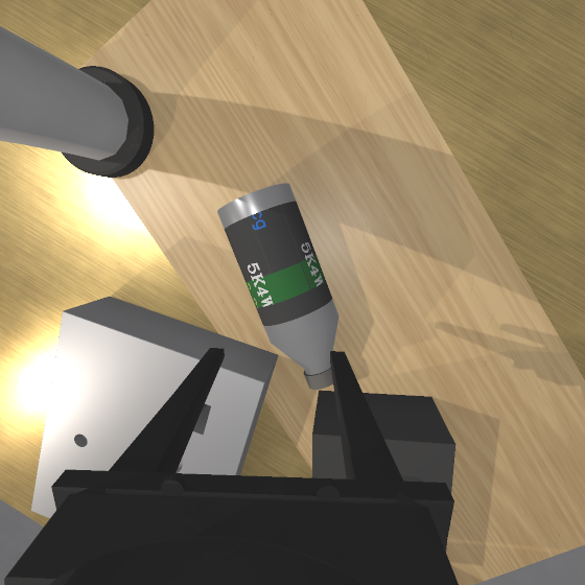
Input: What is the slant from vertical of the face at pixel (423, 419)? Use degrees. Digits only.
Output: 0
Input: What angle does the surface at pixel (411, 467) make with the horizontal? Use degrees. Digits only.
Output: 0
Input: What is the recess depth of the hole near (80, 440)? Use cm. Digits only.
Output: 1
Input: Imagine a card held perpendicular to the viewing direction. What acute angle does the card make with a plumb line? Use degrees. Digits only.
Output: 76
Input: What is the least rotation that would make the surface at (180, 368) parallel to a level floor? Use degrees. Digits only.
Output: 0
